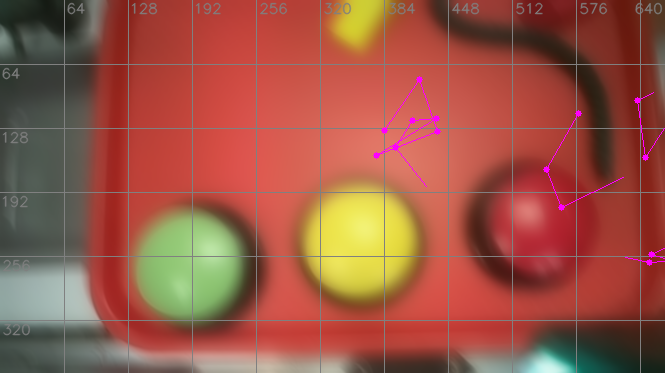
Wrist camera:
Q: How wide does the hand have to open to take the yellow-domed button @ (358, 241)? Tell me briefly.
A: Roughly 81mm.
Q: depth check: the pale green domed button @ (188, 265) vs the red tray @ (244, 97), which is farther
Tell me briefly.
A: The more distant is the red tray.
